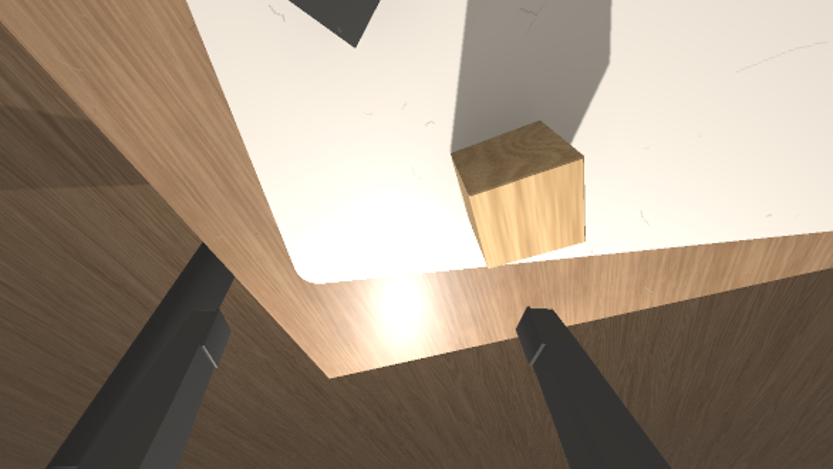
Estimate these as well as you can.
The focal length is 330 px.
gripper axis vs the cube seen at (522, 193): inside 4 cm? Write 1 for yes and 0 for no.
0
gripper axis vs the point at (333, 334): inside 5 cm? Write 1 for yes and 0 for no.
0
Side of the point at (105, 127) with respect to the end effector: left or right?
left
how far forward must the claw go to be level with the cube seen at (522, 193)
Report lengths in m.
0.034 m
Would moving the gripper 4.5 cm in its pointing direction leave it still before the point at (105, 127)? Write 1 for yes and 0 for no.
1
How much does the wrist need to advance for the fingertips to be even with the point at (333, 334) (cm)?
6.9 cm
